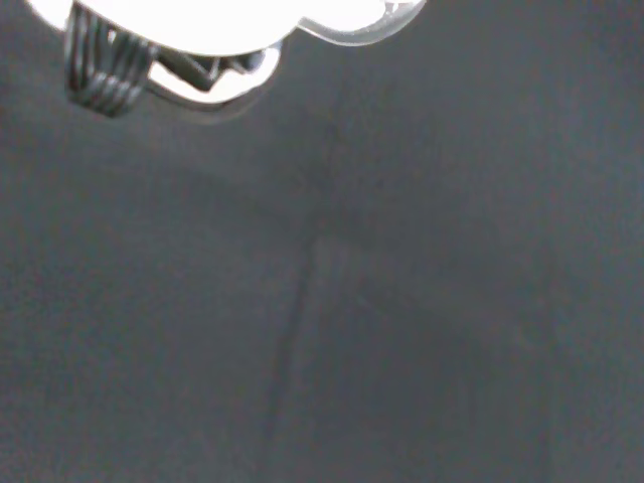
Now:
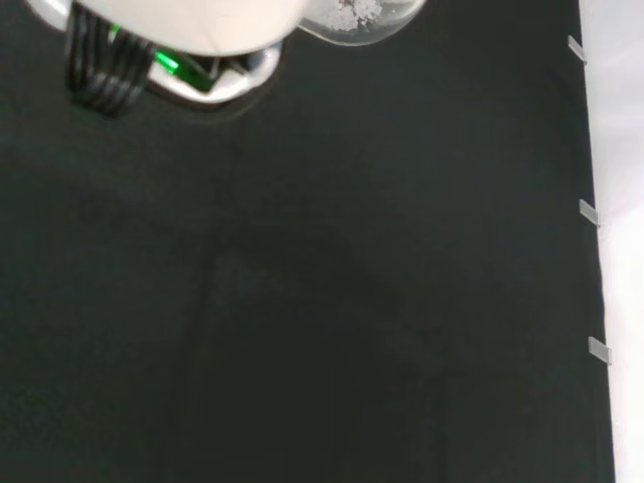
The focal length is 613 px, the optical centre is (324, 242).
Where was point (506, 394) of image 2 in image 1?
[610, 385]
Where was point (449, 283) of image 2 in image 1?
[548, 268]
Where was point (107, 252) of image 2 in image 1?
[214, 233]
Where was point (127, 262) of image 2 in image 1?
[232, 243]
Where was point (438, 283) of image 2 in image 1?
[536, 267]
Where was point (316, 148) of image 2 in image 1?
[410, 128]
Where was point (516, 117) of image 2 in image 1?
[616, 93]
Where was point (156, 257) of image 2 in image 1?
[259, 238]
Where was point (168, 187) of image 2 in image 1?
[269, 169]
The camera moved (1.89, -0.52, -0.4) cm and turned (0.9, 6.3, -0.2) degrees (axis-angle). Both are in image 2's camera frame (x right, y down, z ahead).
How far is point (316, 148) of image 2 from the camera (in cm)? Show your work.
Match in image 1: (410, 128)
Lens distortion: small
Without the rotation = (410, 128) rotated by (-0.9, -6.3, 0.2) degrees = (342, 139)
Disparity in x = 342 - 316 = 26 px
Pixels from centre = 342 - 324 = 18 px
Depth = (focal length * move right - pixels from centre * move ahead) / disparity = (613 * 1.89 - 18 * (-0.4)) / 26 = (1158.57 - (-7.2)) / 26 = 1165.77 / 26 = 44.8 cm
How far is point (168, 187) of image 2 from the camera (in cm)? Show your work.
Match in image 1: (269, 169)
Lens distortion: small
Without the rotation = (269, 169) rotated by (-0.9, -6.3, 0.2) degrees = (200, 177)
Disparity in x = 200 - 168 = 32 px
Pixels from centre = 200 - 324 = -124 px
Depth = (focal length * move right - pixels from centre * move ahead) / disparity = (613 * 1.89 - (-124) * (-0.4)) / 32 = (1158.57 - 49.6) / 32 = 1108.97 / 32 = 34.7 cm
